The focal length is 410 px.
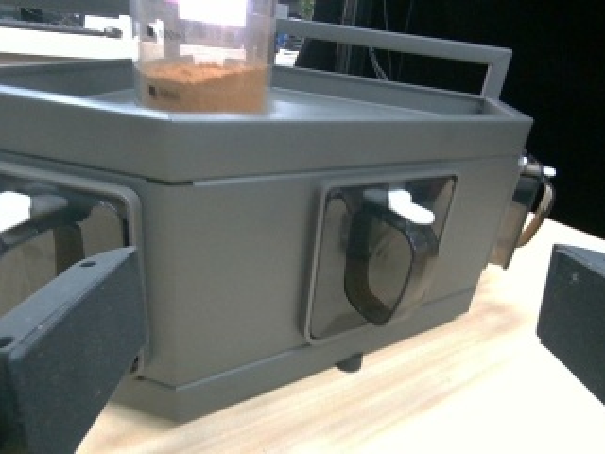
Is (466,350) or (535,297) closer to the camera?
(466,350)

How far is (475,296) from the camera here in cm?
31.9

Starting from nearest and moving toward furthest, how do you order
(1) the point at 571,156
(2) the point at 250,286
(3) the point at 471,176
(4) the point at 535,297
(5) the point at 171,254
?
(5) the point at 171,254
(2) the point at 250,286
(3) the point at 471,176
(4) the point at 535,297
(1) the point at 571,156

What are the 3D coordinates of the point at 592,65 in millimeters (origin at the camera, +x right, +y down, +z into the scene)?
(522, -291, 724)

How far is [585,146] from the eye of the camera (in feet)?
2.438

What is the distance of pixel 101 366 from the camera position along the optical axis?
7.5 cm

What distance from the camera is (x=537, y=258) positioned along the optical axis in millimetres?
401

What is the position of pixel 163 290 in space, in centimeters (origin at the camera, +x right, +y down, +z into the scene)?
(-5.0, 2.3, 14.6)

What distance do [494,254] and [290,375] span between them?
162 millimetres

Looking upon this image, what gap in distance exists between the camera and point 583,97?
741 mm

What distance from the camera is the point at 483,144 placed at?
210 millimetres

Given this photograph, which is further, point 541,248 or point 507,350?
point 541,248

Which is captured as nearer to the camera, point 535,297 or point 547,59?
point 535,297

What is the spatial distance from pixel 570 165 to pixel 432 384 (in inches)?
28.50

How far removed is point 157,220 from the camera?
5.31 inches

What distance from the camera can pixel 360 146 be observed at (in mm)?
166

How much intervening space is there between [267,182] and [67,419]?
0.099 m

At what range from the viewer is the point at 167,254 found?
140mm

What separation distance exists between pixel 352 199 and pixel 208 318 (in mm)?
75

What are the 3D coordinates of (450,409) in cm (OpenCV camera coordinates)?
(7.6, 9.4, 20.9)

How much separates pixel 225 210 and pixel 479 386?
178mm

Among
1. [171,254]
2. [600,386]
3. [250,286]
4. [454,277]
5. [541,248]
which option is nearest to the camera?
[600,386]

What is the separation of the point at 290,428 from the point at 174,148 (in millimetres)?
137
